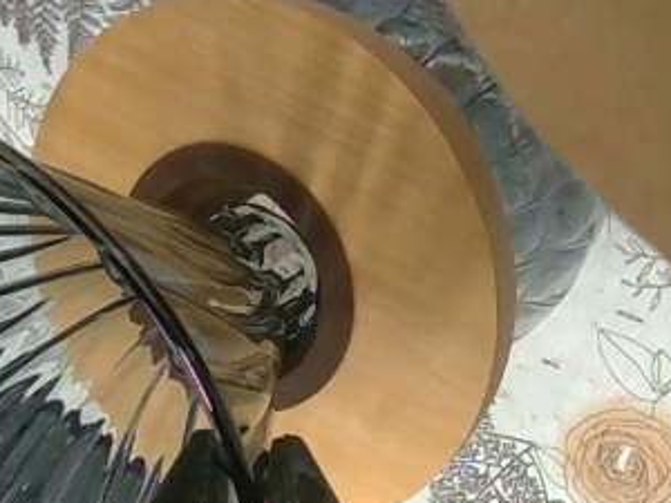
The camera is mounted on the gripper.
Operator: Estimate the camera's range to pixel x=159, y=166.
(A) 0.308 m
(B) 0.209 m
(C) 0.143 m
Robot: B
Operator: Does pixel x=669, y=318 or pixel x=117, y=338 sit farther from the camera?
(A) pixel x=669, y=318
(B) pixel x=117, y=338
Robot: A
Operator: What depth would a depth sensor at the camera report for pixel x=535, y=285?
(A) 0.277 m
(B) 0.602 m
(C) 1.308 m
(D) 0.128 m
Robot: A
Operator: How long would a straight line from pixel x=669, y=318 to pixel x=159, y=166 be?
(A) 0.152 m
(B) 0.266 m
(C) 0.466 m
(D) 0.816 m
Robot: A
Operator: Roughly how far is pixel x=486, y=318 from pixel x=535, y=285 in the actual scene?
(A) 0.199 m
(B) 0.400 m
(C) 0.098 m
(D) 0.807 m
Robot: C
